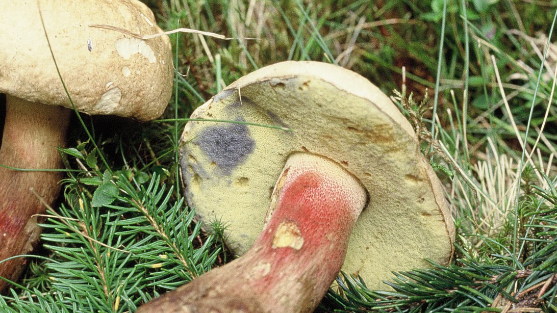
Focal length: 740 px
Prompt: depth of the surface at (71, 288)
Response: 25.0 cm

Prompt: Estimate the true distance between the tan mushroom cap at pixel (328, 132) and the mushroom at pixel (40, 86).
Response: 9.5 cm

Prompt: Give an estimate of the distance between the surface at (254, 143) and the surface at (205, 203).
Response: 3.4 cm

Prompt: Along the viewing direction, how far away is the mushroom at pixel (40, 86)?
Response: 24.0 cm

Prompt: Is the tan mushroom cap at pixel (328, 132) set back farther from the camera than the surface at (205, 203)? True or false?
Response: false

